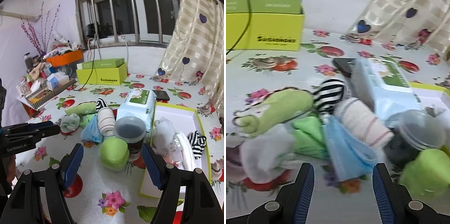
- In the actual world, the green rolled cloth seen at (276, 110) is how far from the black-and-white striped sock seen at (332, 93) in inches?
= 3.0
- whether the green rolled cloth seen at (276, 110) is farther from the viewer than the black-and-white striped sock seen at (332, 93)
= Nope.
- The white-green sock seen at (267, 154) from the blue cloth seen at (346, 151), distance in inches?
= 3.4
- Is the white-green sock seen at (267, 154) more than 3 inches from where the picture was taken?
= Yep.
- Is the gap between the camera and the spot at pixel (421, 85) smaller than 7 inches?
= Nope.
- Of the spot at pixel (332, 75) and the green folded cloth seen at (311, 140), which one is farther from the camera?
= spot at pixel (332, 75)
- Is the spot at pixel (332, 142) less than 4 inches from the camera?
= Nope.
